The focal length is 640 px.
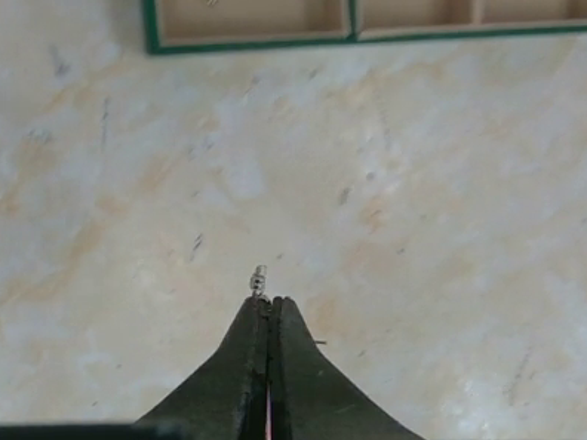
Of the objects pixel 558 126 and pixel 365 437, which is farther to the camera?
pixel 558 126

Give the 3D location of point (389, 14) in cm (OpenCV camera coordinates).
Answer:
(3.4, -7.5, 23.5)

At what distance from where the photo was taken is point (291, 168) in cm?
24.7

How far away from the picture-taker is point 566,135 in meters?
0.28

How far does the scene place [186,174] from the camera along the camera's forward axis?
236mm

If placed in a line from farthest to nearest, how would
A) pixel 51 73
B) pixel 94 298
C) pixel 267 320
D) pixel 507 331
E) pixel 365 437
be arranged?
pixel 507 331 → pixel 94 298 → pixel 51 73 → pixel 267 320 → pixel 365 437

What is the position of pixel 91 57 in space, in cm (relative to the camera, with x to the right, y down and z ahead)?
(-6.9, -5.5, 21.5)

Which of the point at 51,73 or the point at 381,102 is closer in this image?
the point at 51,73

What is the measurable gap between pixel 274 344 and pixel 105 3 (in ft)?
0.49

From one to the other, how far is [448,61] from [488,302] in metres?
0.11

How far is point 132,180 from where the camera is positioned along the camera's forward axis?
0.757 feet

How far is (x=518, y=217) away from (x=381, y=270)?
0.07 m

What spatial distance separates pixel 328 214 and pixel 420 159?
4.4 cm

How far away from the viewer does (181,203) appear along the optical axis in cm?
23.9

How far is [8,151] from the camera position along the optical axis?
0.708 feet

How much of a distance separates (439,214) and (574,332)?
101mm

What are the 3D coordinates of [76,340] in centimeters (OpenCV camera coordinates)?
(-8.3, 4.6, 24.1)

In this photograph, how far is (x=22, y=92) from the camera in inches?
8.35

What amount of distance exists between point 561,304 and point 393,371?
0.286 feet

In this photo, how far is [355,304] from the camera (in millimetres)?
272

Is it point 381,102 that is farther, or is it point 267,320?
point 381,102

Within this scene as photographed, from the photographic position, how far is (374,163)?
257 mm

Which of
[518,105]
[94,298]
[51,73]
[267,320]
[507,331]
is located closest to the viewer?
[267,320]
